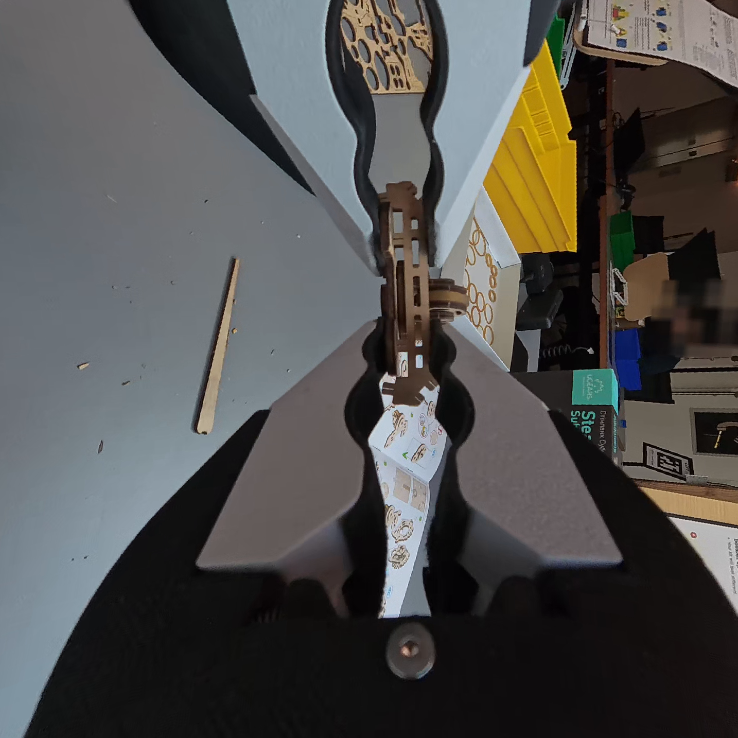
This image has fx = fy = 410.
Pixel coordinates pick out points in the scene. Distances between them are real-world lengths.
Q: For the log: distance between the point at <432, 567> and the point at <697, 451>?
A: 4.708 m
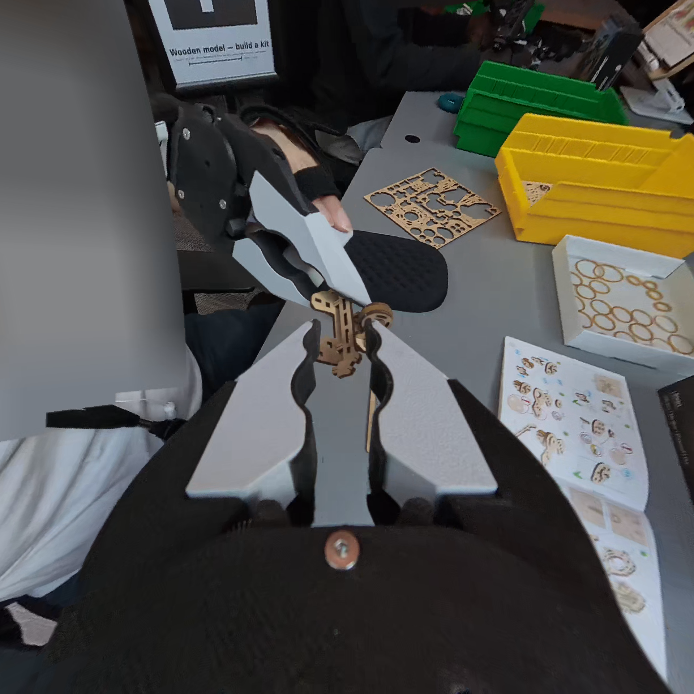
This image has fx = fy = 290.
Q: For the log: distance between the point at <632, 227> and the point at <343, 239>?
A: 0.485 m
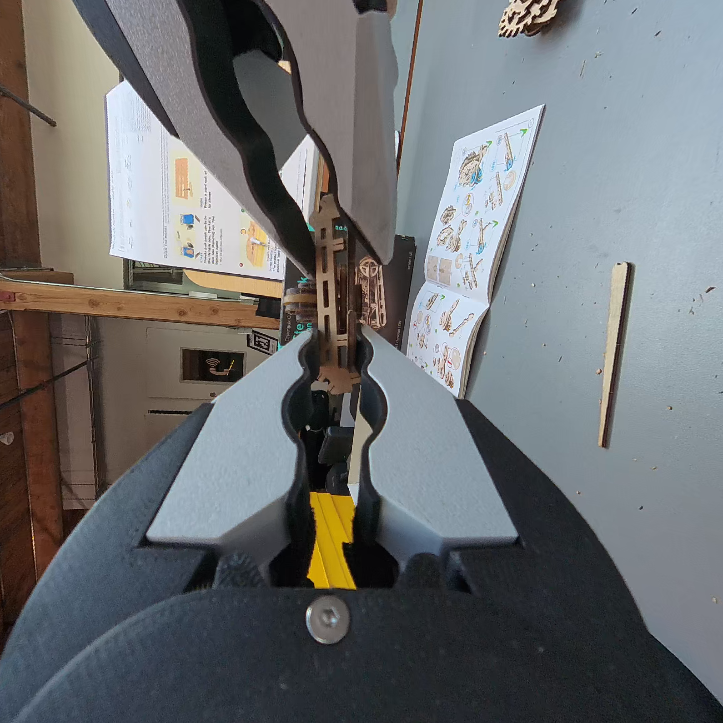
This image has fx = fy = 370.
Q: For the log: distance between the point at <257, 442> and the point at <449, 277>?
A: 0.347 m
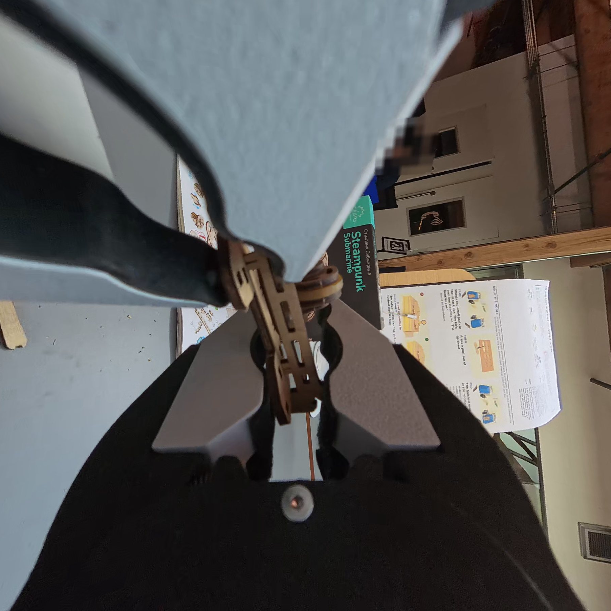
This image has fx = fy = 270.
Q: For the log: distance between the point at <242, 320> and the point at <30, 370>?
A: 0.144 m
